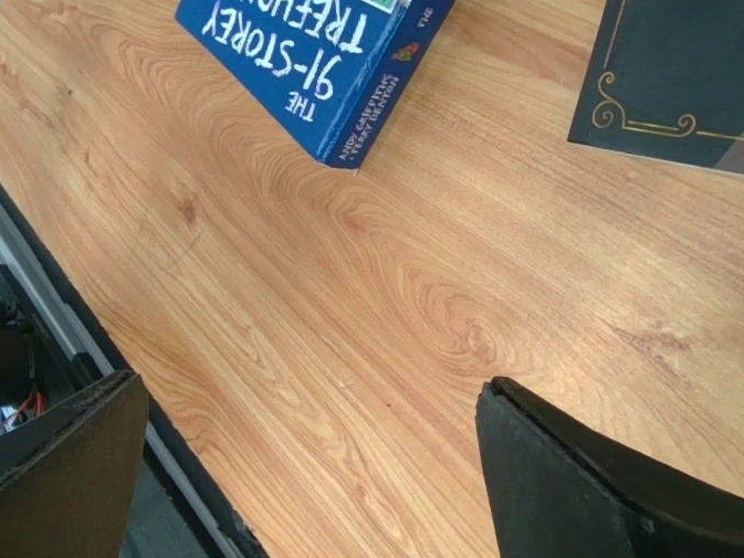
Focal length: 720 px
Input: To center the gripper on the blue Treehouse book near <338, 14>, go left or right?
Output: right
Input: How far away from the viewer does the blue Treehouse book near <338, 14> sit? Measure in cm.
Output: 28.3 cm
